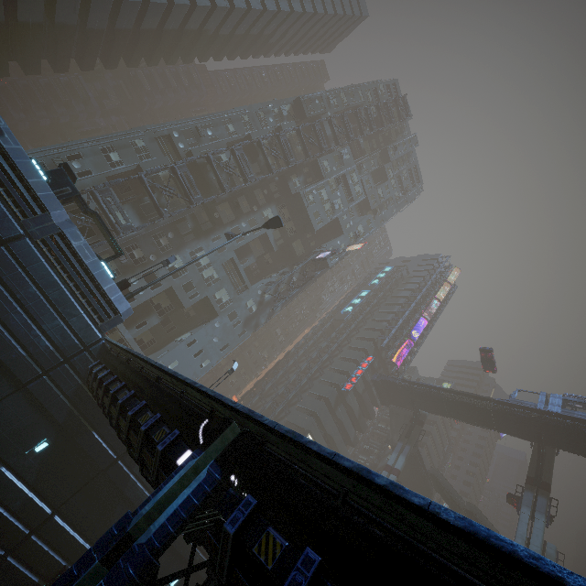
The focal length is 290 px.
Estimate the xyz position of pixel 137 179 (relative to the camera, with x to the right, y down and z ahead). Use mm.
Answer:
(-16238, -11831, 30656)

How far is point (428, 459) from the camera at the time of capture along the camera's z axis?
2500 inches

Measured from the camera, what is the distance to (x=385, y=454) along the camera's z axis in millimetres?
57219

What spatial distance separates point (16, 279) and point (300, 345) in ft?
170

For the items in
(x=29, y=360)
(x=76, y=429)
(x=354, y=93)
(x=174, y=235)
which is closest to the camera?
(x=29, y=360)

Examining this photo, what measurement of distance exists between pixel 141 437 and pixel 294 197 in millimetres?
38900

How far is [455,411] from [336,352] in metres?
20.4

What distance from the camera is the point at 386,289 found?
68.4 m

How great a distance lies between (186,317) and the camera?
37656mm

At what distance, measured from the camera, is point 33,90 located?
153 feet

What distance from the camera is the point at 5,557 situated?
13086 millimetres

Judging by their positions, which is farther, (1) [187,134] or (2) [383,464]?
(2) [383,464]

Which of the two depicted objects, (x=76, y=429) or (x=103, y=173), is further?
(x=103, y=173)

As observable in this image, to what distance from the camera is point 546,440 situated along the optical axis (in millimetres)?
35281

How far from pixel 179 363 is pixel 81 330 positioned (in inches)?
729

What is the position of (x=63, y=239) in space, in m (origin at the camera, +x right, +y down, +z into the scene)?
(-11.71, -2.73, 14.95)

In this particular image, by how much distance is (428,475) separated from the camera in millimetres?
51500

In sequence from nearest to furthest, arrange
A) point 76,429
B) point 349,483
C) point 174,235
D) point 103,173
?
1. point 349,483
2. point 76,429
3. point 103,173
4. point 174,235

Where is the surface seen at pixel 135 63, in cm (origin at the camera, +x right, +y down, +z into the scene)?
(-2142, -3129, 3997)

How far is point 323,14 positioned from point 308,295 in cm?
5619

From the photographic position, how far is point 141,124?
59.7 meters

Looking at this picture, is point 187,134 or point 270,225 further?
point 187,134

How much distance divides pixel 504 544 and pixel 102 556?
5.94m
